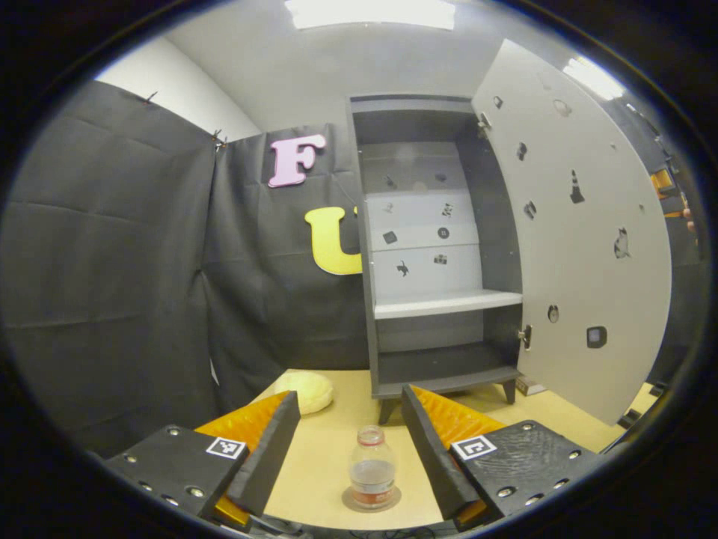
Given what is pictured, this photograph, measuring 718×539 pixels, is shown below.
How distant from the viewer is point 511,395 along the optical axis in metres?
0.468

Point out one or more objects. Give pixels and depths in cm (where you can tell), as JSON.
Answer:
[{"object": "clear plastic bottle", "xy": [372, 469]}, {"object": "dark grey cabinet", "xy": [437, 247], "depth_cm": 80.4}, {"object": "round coaster", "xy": [350, 501]}]

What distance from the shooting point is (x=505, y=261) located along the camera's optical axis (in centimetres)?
60.1

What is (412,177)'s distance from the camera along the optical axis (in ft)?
2.721

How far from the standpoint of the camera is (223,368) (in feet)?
3.163

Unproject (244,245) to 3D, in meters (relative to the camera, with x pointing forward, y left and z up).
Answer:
(1.014, 0.526, 0.125)

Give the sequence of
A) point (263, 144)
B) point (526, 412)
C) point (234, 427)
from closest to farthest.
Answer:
point (234, 427) → point (526, 412) → point (263, 144)

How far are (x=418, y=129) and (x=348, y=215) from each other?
50.9cm

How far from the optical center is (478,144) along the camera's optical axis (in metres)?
0.617

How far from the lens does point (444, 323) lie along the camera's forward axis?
76.7 cm

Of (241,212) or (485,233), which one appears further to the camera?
(241,212)

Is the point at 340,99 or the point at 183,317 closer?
the point at 183,317

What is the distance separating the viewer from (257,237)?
3.370 feet

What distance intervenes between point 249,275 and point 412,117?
38.45 inches

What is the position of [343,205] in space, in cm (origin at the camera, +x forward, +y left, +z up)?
(105.4, 6.8, 33.1)

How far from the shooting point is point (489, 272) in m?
0.717

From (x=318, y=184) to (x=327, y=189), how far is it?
2.27 inches

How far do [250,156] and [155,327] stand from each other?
1117 mm
